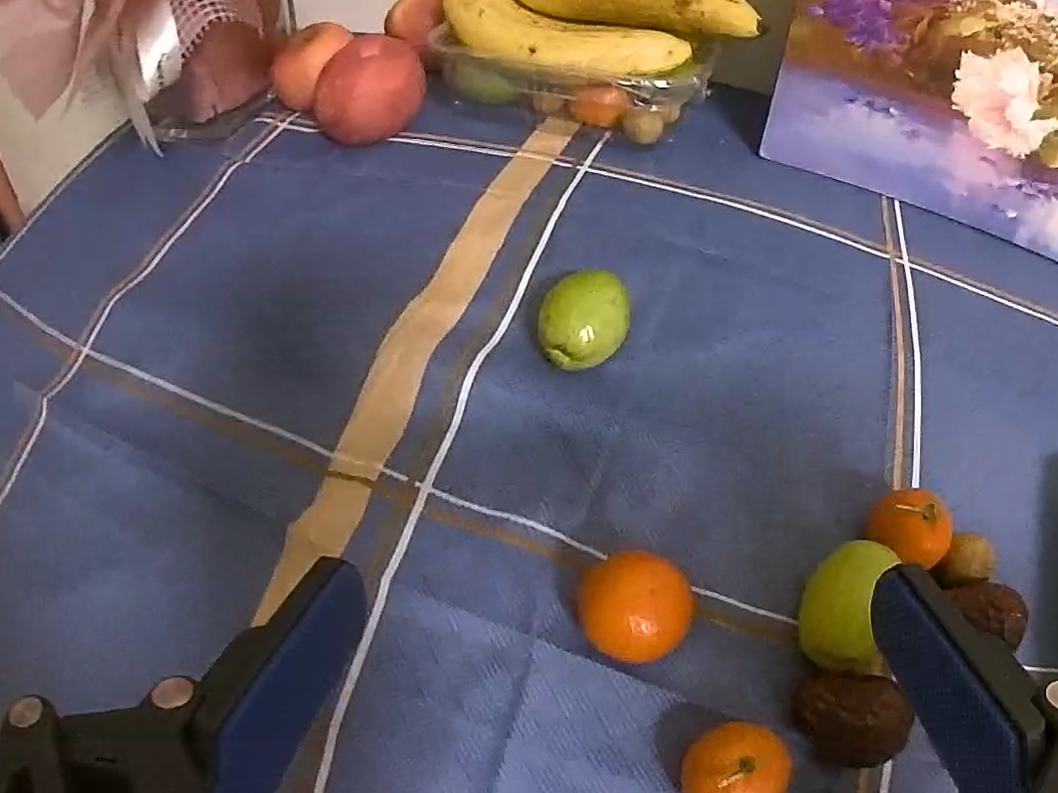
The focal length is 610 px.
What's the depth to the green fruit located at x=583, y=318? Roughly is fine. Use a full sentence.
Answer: Along the camera's viewing axis, the green fruit located at x=583, y=318 is 25 cm out.
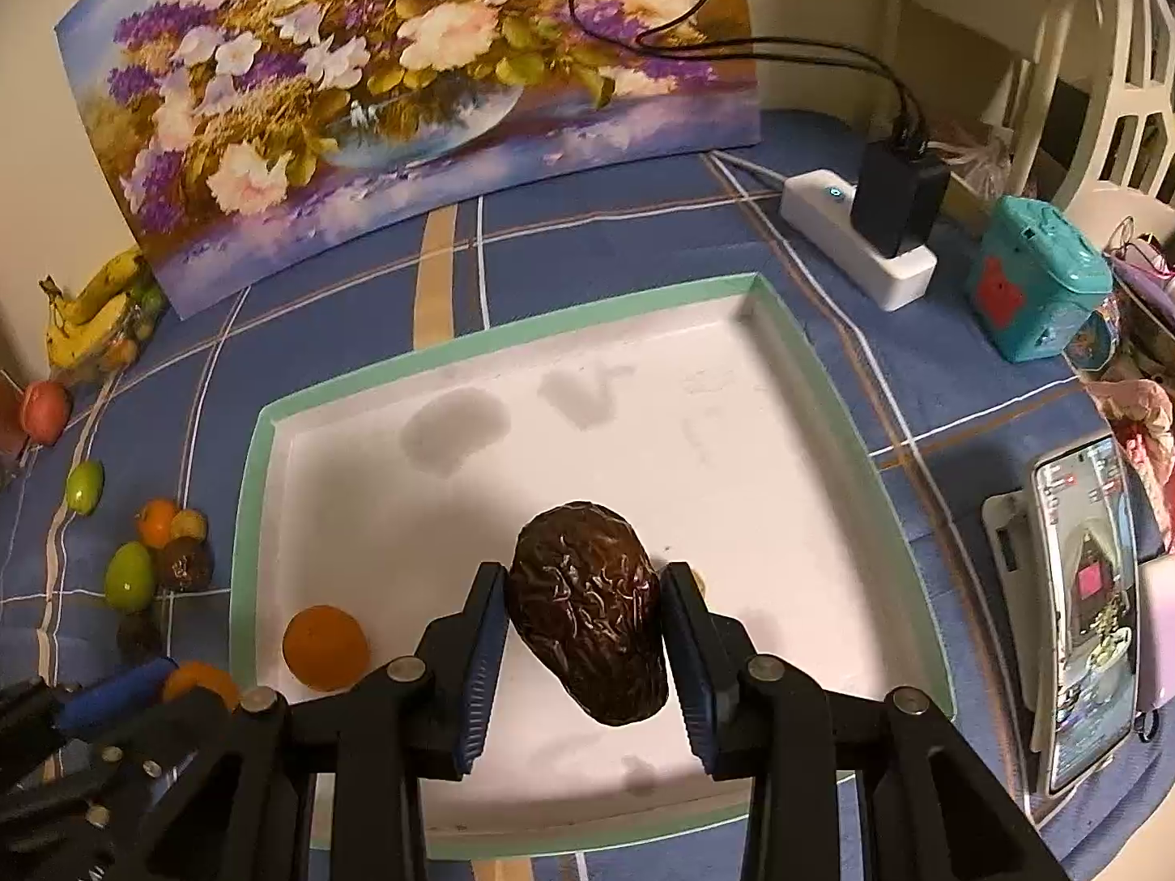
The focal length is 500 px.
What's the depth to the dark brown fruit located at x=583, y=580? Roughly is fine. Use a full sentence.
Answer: Along the camera's viewing axis, the dark brown fruit located at x=583, y=580 is 10 cm out.
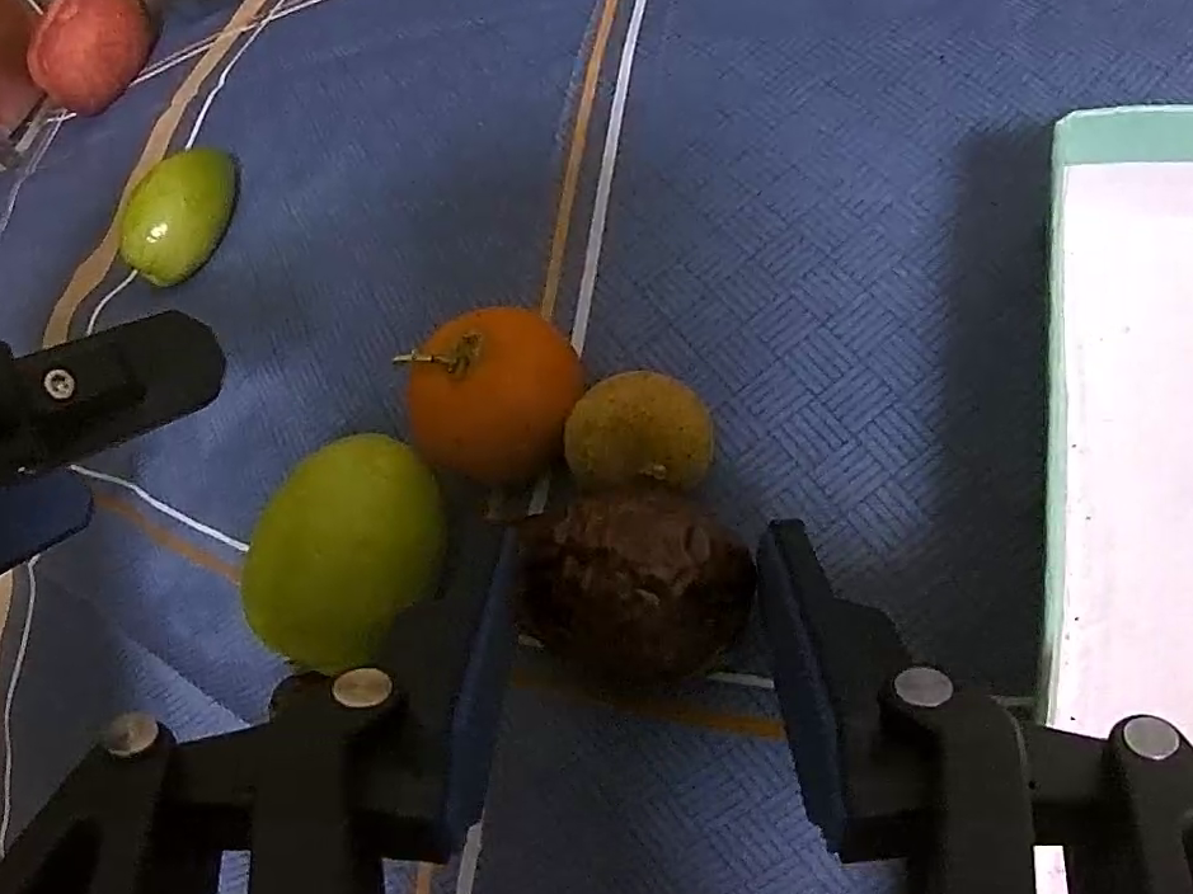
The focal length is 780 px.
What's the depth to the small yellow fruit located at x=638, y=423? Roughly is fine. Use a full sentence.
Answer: Along the camera's viewing axis, the small yellow fruit located at x=638, y=423 is 13 cm out.
